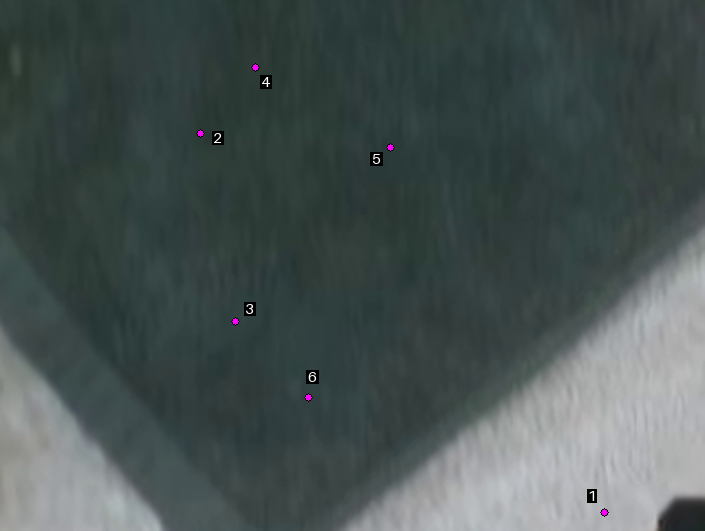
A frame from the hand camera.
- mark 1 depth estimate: 13.1 inches
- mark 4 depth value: 12.3 inches
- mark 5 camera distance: 12.6 inches
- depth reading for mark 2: 12.1 inches
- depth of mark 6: 12.3 inches
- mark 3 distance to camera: 12.1 inches
